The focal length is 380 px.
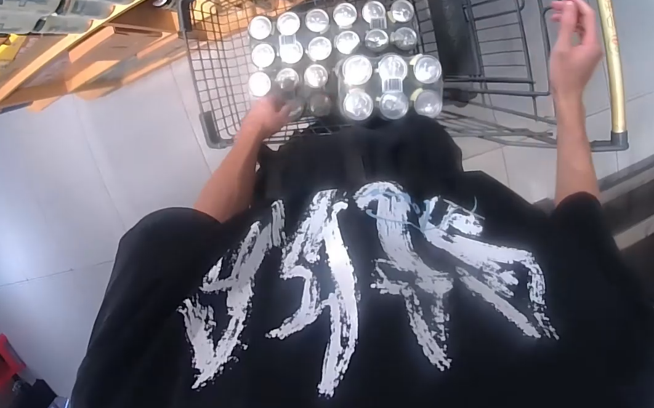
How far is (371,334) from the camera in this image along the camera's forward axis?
23.7 centimetres

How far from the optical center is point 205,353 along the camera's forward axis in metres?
0.23

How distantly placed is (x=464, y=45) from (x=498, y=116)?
747mm

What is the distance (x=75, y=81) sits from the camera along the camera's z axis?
0.98 meters

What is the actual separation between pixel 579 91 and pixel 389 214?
308 mm

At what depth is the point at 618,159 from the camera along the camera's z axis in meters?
1.29

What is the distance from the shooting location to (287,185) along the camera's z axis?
50.6 centimetres

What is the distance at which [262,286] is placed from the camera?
1.022ft

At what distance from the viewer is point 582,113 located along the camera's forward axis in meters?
0.40

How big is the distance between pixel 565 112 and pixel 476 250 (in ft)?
0.80

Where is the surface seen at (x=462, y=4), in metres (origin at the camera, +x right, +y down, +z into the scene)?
(0.268, -0.388, 0.634)

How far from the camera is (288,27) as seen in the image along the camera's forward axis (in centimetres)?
77.0

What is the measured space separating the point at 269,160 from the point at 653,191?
5.078 ft

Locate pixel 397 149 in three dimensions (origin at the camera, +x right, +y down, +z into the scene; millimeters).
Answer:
(96, -73, 505)

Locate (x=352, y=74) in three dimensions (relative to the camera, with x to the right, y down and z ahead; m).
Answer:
(0.046, -0.233, 0.657)

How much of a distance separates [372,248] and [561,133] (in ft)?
1.05

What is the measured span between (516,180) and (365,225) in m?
1.22

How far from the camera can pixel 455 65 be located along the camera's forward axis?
74.5 centimetres
